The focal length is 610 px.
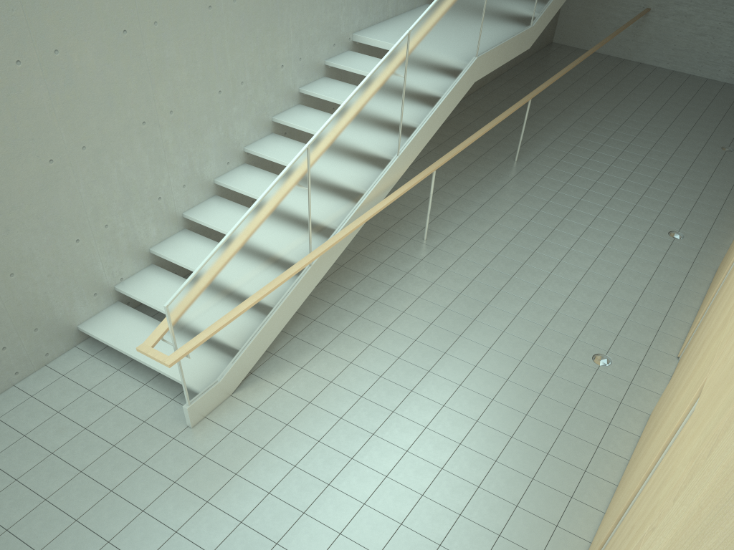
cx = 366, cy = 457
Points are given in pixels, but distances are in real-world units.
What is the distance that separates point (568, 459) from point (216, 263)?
3.14 meters

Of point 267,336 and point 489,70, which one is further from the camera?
point 489,70

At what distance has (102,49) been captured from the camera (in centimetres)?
457

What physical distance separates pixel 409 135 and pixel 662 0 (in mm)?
8933

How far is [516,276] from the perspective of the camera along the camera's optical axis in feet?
22.0

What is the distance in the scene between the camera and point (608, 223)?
25.0 feet

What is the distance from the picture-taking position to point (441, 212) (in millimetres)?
7577

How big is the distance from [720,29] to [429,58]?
8.88 m

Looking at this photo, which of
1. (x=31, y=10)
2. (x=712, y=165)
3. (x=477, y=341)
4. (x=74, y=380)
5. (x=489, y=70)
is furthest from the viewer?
(x=712, y=165)

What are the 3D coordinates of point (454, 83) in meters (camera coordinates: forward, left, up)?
(6.28, -0.90, 3.86)

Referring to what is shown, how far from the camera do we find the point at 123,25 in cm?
463

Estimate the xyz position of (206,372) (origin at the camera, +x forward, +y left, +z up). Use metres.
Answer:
(4.84, 1.28, 0.67)

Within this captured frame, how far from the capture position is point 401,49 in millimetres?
5178

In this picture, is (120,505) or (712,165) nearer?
(120,505)

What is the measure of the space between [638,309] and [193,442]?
15.6ft

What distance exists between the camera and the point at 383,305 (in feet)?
20.4

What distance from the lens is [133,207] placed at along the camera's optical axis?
5439 millimetres

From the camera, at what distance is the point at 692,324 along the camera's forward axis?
6.13m

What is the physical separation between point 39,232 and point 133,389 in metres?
1.39

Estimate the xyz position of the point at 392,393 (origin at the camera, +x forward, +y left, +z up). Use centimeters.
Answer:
(538, -22, 56)

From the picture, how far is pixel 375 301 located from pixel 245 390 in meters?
1.82

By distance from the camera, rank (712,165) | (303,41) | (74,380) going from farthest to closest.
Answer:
(712,165) → (303,41) → (74,380)

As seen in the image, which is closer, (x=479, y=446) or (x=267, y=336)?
(x=479, y=446)
